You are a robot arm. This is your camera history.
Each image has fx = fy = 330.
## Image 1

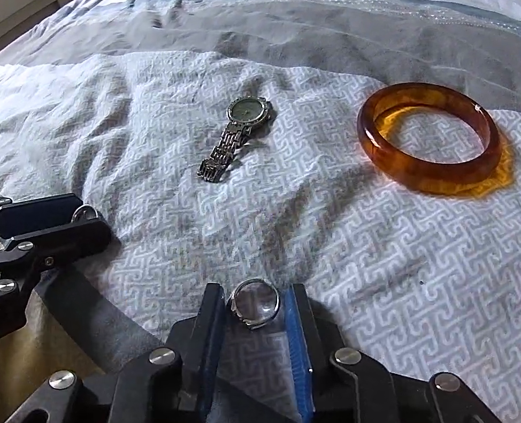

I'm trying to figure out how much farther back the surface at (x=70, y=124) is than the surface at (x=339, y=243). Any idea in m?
0.096
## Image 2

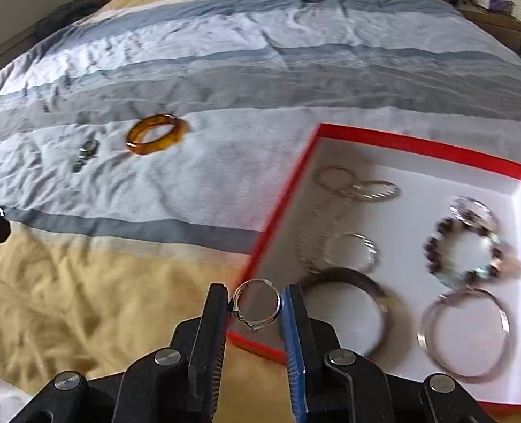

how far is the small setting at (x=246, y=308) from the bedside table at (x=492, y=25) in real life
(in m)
1.737
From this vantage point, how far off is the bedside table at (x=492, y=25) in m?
1.088
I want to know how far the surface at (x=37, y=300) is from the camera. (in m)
0.247
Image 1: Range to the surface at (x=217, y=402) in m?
0.093
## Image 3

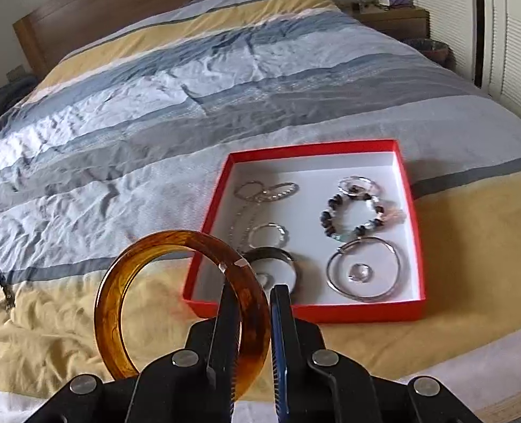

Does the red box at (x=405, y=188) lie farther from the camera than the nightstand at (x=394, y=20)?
no
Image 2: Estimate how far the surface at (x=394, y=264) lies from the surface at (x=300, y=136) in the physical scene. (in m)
0.171
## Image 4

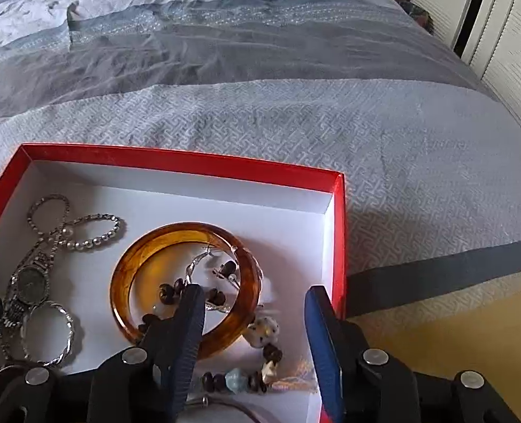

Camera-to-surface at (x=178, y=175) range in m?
0.181
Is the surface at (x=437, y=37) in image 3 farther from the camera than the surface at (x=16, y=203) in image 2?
yes
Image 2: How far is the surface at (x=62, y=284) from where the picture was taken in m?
0.257
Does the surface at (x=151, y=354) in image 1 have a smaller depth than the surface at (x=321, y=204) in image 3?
yes
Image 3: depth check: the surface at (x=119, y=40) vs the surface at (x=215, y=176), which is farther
surface at (x=119, y=40)
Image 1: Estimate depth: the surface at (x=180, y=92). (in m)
0.210
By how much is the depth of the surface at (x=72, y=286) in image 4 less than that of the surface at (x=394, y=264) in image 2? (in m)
0.067
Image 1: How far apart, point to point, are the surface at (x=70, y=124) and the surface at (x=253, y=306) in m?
0.203
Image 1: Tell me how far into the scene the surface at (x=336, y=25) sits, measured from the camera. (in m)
0.242
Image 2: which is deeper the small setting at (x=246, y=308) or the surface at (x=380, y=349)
surface at (x=380, y=349)
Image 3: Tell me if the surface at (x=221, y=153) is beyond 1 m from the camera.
no
